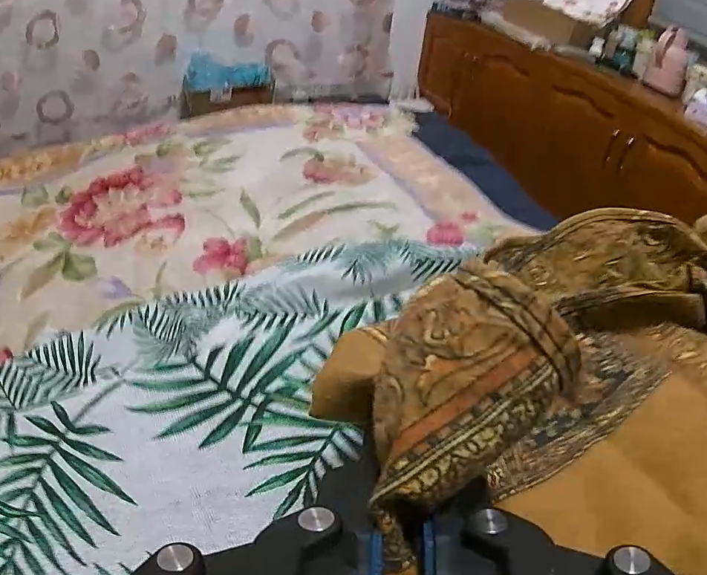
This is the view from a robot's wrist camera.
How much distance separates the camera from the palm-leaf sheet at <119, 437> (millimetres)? 167 millimetres.
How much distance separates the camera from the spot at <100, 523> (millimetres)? 138 millimetres.
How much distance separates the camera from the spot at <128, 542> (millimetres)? 134 millimetres.
